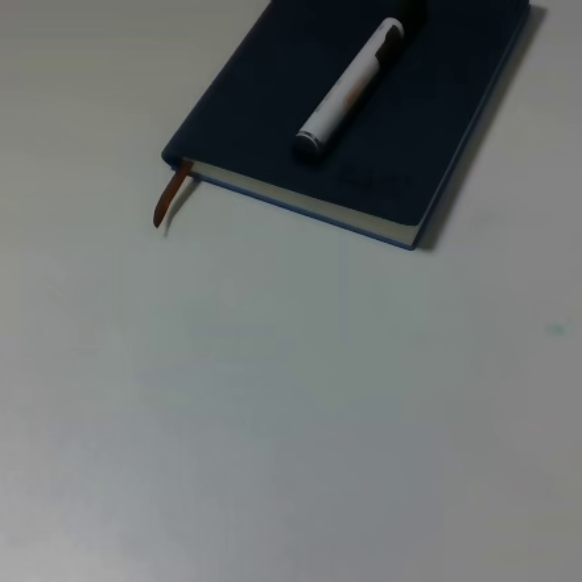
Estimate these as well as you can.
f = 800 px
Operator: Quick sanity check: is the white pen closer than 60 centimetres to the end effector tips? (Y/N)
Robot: Y
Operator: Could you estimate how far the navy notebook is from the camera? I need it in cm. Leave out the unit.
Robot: 41.8
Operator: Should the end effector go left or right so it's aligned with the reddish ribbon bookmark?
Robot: left
